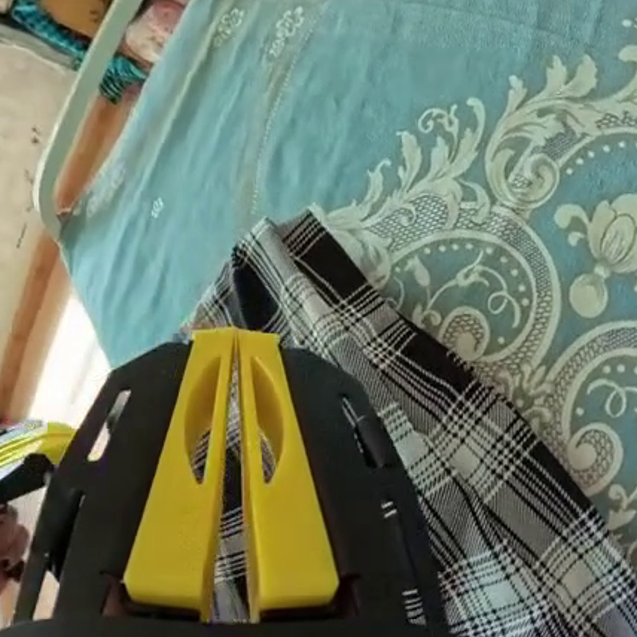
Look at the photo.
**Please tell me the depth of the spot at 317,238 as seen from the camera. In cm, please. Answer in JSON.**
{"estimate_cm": 21.5}

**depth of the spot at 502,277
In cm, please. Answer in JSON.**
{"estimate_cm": 19.6}

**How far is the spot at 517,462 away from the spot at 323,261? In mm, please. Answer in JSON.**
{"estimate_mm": 129}

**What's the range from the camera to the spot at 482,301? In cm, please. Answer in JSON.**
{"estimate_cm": 20.0}

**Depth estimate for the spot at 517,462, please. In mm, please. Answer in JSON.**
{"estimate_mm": 162}

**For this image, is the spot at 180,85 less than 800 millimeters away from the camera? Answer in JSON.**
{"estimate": true}

